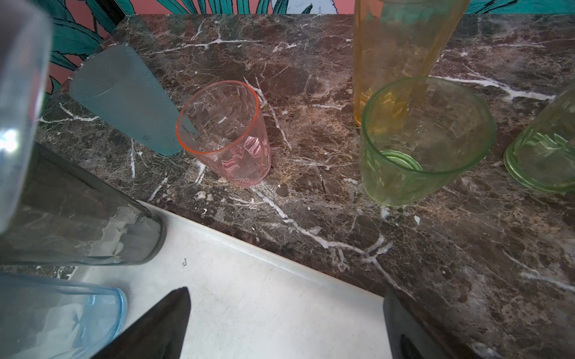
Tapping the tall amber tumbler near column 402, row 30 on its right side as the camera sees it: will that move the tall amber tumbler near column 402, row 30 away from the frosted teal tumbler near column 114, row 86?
no
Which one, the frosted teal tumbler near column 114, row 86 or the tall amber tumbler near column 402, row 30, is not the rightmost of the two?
the frosted teal tumbler
